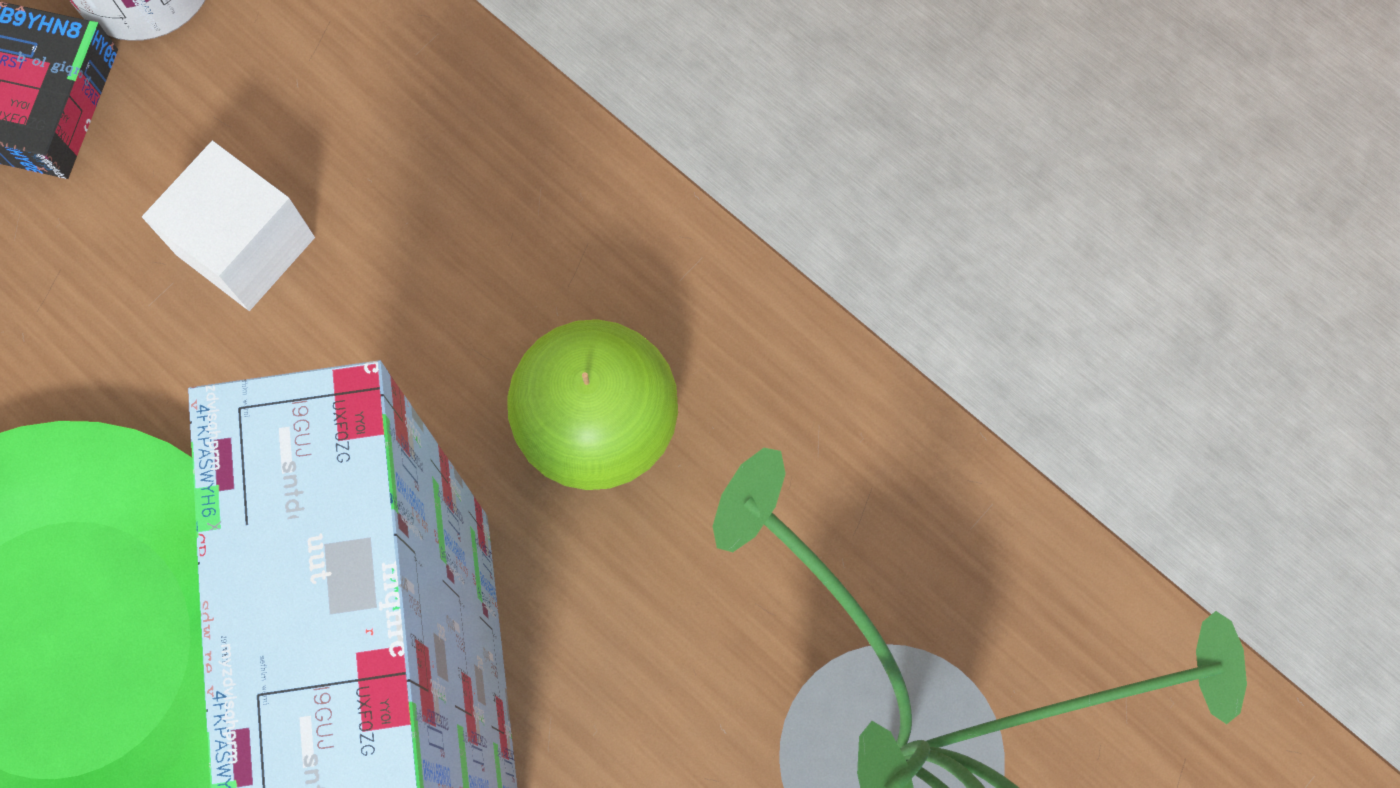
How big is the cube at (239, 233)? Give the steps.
Physical size ≈ 6.5 cm
Edges: (177, 178), (283, 271)
Size in the image = √((283 − 177)² + (271 − 178)²) = 141 px
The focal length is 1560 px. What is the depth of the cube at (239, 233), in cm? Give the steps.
Depth = focal length × physical size ÷ size in the image = 1560 × 6.5 ÷ 141 = 71.9 cm
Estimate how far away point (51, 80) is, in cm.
77.2
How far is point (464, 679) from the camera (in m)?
0.588
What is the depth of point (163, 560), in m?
0.728
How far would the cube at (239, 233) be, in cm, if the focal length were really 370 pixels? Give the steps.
Depth = focal length × physical size ÷ size in the image = 370 × 6.5 ÷ 141 = 17.1 cm
